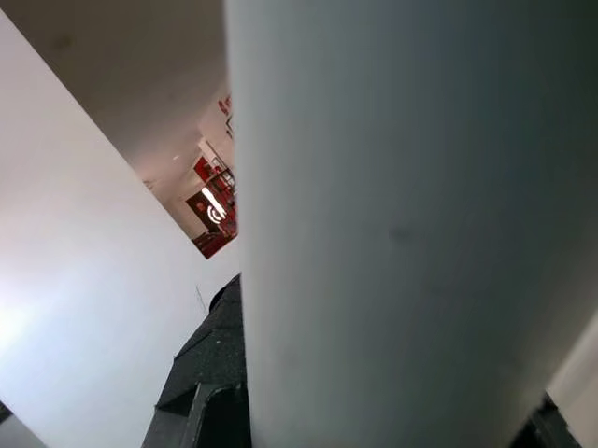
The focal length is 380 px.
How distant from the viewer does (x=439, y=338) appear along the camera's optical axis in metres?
0.05

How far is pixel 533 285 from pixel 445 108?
0.03 m

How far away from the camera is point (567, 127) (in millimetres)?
49

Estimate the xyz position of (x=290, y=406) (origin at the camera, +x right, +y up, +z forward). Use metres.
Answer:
(-0.001, -0.030, 0.062)

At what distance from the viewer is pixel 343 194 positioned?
5.5cm

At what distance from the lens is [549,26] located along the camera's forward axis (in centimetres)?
4.4

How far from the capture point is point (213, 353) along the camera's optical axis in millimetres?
71

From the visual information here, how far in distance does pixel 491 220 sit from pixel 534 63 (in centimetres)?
2.1

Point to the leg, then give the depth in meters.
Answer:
(411, 233), 0.054 meters

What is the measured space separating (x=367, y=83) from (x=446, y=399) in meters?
0.05

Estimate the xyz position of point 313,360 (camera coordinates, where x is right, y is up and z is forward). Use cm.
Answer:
(0.2, -2.2, 5.9)

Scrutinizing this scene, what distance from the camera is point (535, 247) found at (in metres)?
0.05

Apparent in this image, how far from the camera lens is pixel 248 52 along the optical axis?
0.182 ft

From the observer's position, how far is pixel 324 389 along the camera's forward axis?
6.0cm

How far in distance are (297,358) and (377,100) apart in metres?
0.04
